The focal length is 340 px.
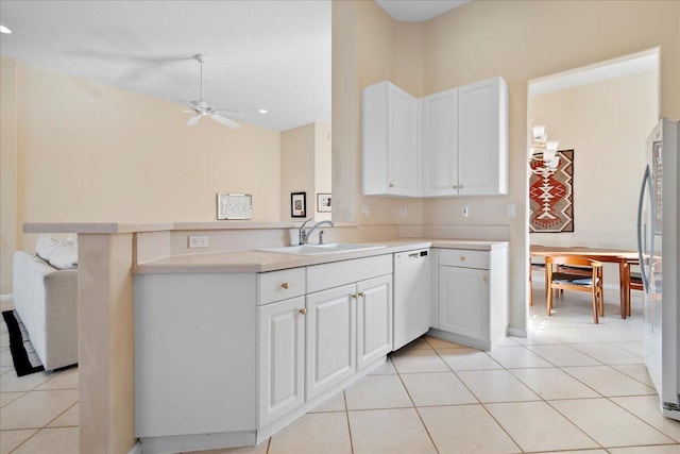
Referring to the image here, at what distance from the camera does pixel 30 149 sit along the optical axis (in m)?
4.41

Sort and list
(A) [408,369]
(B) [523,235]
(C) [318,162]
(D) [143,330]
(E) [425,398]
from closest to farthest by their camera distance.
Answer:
(D) [143,330] < (E) [425,398] < (A) [408,369] < (B) [523,235] < (C) [318,162]

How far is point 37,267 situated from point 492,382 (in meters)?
3.26

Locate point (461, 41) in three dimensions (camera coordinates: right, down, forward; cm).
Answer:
(120, -182, 332)

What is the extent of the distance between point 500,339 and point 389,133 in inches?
78.1

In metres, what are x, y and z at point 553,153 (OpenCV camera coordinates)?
(2.65, -0.91, 4.19)

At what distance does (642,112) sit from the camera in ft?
13.9

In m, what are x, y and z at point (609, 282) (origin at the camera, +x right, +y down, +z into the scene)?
(3.68, 0.75, 4.60)

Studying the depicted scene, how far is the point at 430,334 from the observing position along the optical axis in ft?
9.72

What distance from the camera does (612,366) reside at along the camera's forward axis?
236 centimetres

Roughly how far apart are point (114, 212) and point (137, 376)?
456cm

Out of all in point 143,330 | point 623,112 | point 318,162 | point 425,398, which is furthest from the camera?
point 318,162

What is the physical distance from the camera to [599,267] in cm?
338

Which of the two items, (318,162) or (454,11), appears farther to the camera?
(318,162)

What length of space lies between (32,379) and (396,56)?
404 cm

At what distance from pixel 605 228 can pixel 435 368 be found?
3748 millimetres

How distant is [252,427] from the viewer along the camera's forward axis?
152 cm

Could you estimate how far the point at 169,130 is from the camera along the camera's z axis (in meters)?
5.77

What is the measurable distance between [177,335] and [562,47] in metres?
3.48

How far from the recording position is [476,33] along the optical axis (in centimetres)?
324

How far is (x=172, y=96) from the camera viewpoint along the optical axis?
219 inches

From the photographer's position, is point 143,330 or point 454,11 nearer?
point 143,330
